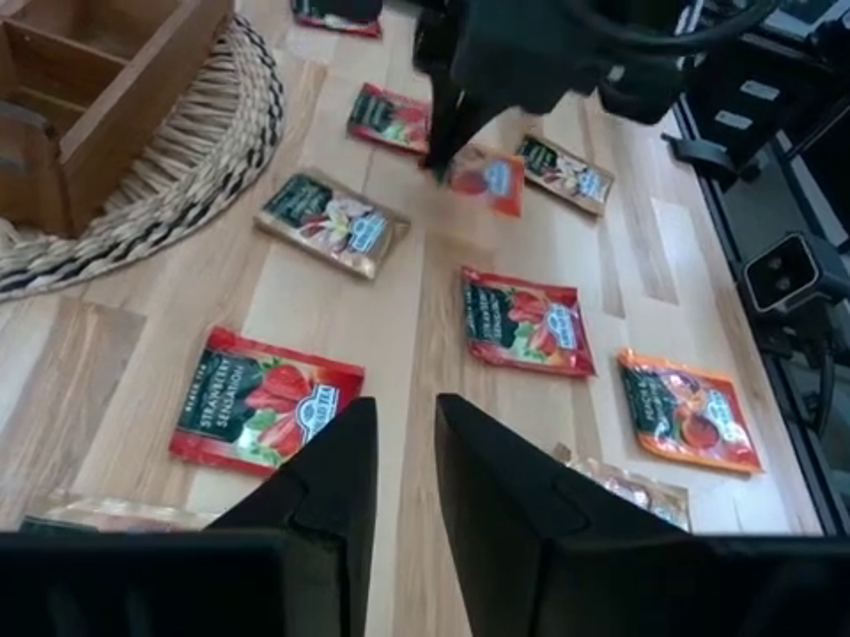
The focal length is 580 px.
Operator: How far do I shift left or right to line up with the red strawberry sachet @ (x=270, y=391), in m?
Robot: left by 0.05
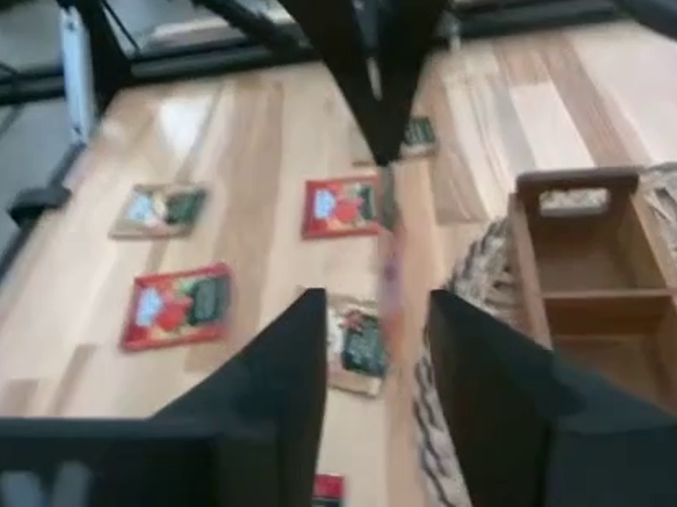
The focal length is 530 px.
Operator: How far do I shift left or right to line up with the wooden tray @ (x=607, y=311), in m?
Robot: right by 0.14
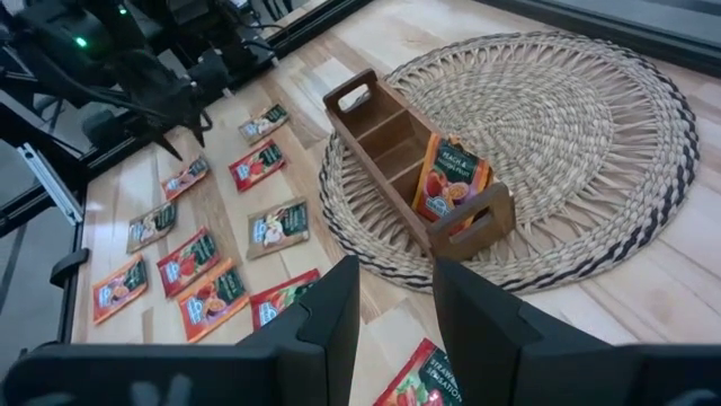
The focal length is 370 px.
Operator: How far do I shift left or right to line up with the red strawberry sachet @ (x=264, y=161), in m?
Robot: left by 0.15
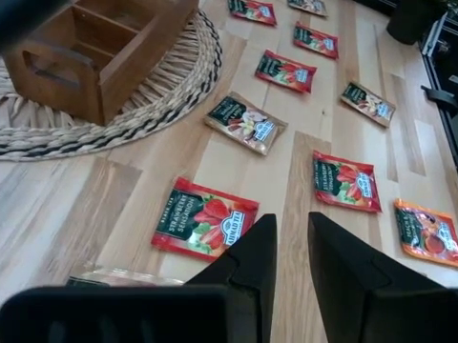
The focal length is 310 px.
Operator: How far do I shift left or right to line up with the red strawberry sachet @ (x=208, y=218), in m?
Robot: left by 0.06
